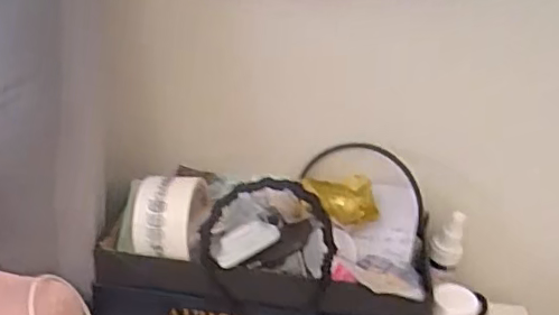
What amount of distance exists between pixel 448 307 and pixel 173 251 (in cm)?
27.9

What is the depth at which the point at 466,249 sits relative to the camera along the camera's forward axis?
79.6 cm

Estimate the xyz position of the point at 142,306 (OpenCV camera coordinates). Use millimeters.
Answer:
(-145, 158, 660)

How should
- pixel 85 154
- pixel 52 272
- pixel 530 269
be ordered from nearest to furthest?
pixel 85 154 → pixel 52 272 → pixel 530 269

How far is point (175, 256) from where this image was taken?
634mm

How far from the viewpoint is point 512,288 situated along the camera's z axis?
0.825m

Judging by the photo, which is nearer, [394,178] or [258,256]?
[258,256]

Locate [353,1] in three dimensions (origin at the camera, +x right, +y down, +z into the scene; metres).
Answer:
(0.066, -0.141, 0.582)

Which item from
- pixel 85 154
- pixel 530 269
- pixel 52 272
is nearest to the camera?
pixel 85 154

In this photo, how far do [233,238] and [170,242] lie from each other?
0.215 ft

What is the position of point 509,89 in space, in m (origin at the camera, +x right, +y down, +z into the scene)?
(0.241, -0.072, 0.686)

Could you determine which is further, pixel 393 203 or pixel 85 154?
pixel 393 203

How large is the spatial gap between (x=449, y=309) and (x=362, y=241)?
116 millimetres

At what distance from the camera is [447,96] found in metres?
0.668

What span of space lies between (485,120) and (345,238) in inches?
7.75

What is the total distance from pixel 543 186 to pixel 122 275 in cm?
47.6

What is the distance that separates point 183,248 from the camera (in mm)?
632

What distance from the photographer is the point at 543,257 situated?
795mm

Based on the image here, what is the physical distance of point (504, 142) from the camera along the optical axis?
704mm

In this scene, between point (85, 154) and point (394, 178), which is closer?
point (85, 154)

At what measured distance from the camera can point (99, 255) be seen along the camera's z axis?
64.5 cm

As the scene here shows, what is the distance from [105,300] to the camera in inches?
26.10

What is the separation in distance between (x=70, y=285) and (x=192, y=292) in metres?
0.132
